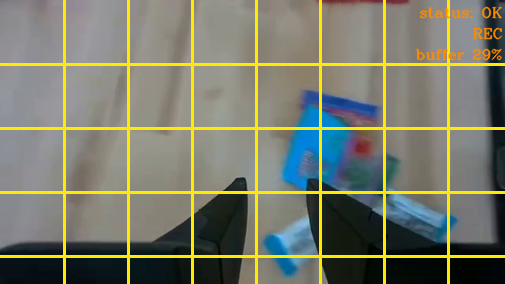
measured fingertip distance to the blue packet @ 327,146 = 117 millimeters
